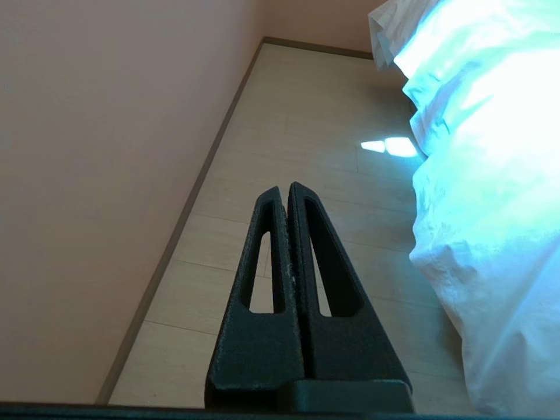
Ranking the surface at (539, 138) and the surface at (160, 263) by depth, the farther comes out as the surface at (160, 263).
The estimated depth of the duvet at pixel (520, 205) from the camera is 59.6 centimetres.
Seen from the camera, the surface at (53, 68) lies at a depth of 42.5 centimetres.
